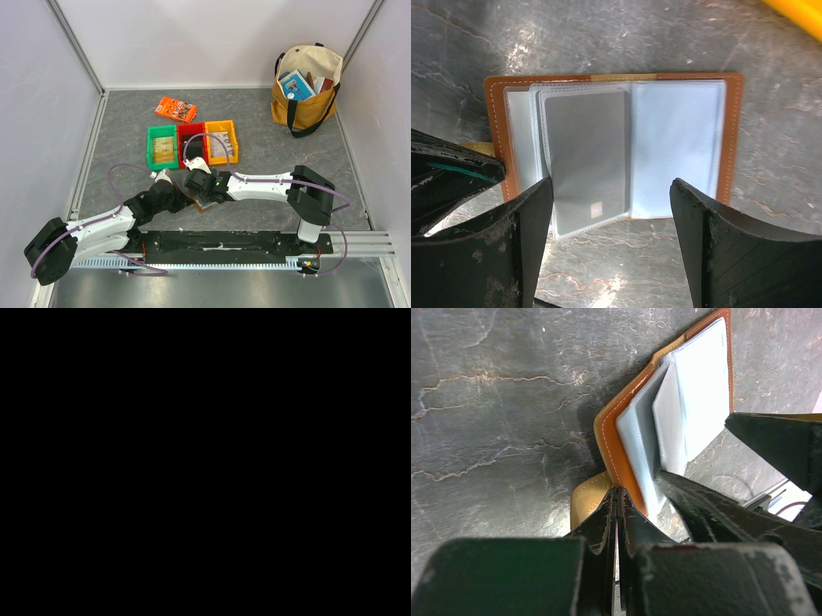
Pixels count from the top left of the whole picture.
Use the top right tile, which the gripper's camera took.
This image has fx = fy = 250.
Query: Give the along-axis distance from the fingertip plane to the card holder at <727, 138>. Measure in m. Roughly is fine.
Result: 0.04 metres
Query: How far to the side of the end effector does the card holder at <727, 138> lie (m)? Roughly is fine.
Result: 0.08 metres right
